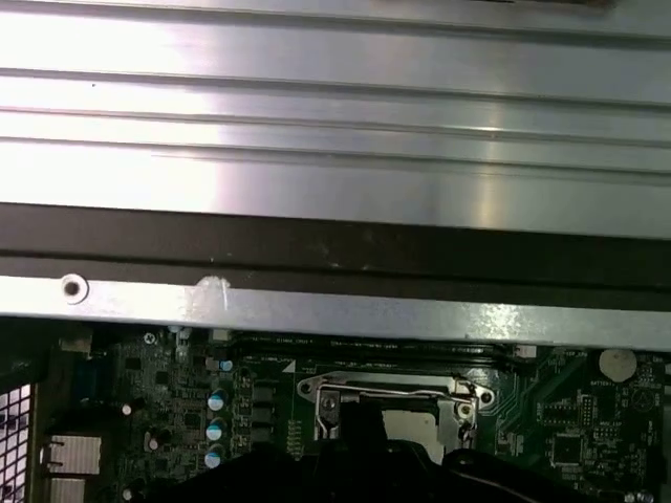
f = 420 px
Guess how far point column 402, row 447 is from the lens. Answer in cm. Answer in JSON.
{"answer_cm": 11.3}
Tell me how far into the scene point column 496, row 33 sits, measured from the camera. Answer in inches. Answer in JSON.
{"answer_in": 9.4}
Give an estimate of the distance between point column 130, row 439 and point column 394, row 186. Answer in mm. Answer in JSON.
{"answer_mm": 201}
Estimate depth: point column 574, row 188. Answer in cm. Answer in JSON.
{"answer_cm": 24.4}
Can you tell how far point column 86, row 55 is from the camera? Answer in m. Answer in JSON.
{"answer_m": 0.233}
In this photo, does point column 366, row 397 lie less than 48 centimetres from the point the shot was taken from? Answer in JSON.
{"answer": true}
